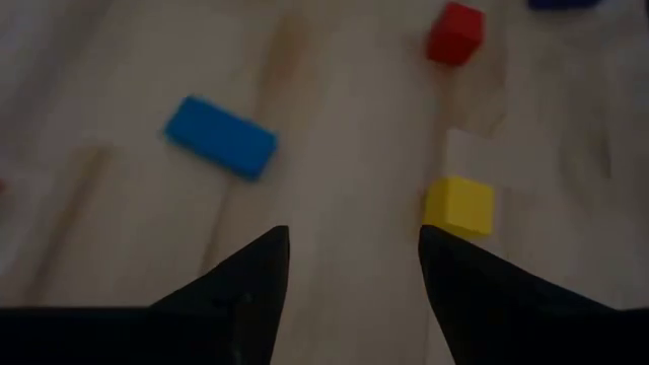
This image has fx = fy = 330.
Which one's further back, the yellow cube at pixel x=458, y=206 or the red cube at pixel x=453, y=32?
Options: the red cube | the yellow cube
the red cube
Measure the width of the blue bar from the image.
Options: 0.112 metres | 0.018 metres | 0.032 metres | 0.060 metres
0.032 metres
Can u tell how long the blue bar is
Options: 0.063 metres | 0.030 metres
0.063 metres
Tell me the distance from the viewpoint to the blue bar.
Options: 0.194 metres | 0.770 metres | 0.386 metres
0.194 metres
Guess how far the desk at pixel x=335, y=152 is from the lens.
Options: 0.148 metres | 0.222 metres
0.222 metres
